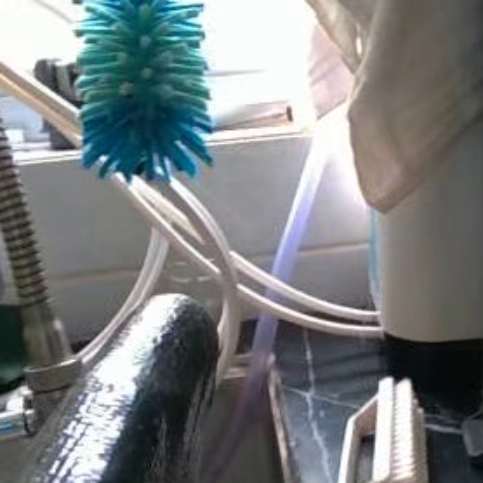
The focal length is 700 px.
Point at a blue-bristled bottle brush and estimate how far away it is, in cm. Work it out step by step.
Position in the image: (143, 65)
Edges: (82, 46), (204, 37)
Apparent span = sqrt((204 - 82)**2 + (46 - 37)**2) = 122 px
Physical span ~ 5.0 cm
Distance = focal length * physical span / apparent span = 700 * 5.0 / 122 = 28.7 cm
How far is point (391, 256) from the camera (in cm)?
34.5
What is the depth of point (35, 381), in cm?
29.8
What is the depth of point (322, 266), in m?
0.438
